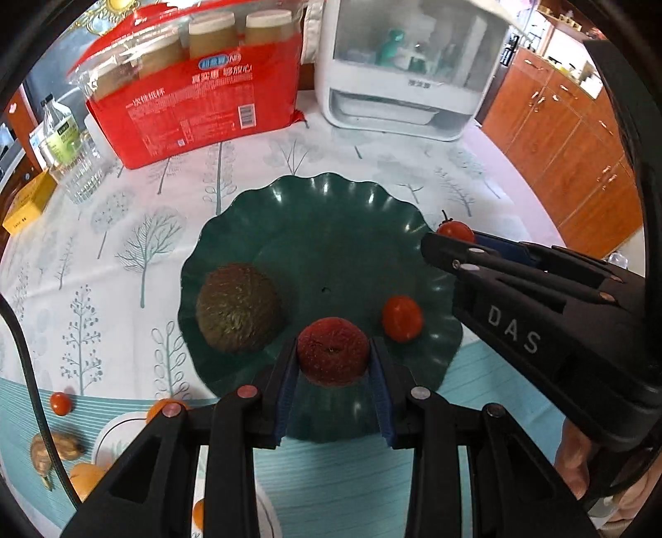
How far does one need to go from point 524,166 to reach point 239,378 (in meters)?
2.067

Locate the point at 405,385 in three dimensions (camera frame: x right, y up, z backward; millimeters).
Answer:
(28, -39, -85)

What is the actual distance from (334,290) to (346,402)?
0.093 m

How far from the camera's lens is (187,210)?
0.250 metres

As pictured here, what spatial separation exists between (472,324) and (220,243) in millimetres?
211

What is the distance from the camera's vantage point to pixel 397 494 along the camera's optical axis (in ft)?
0.494

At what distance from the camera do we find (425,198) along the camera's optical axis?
287 millimetres

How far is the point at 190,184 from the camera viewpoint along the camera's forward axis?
0.268 m

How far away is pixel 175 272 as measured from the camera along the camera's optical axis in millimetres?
217

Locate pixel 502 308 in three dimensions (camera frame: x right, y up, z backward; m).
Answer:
(0.043, -0.007, -0.053)

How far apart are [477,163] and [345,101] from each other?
24.1 cm

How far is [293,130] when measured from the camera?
329mm

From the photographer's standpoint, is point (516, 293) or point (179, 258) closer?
point (516, 293)

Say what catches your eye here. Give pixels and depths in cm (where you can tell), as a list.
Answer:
- fuzzy brown fruit (238, 308): 15.2 cm
- red cup pack (198, 91): 21.4 cm
- small tomato (59, 404)
- green plate (331, 215): 24.7 cm
- dark red apple (333, 355): 10.3 cm
- white cabinet (406, 70): 24.1 cm

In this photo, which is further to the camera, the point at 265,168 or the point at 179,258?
the point at 265,168

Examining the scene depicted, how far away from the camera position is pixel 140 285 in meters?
0.207

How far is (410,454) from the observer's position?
6.60 inches

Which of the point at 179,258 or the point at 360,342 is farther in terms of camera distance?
the point at 179,258
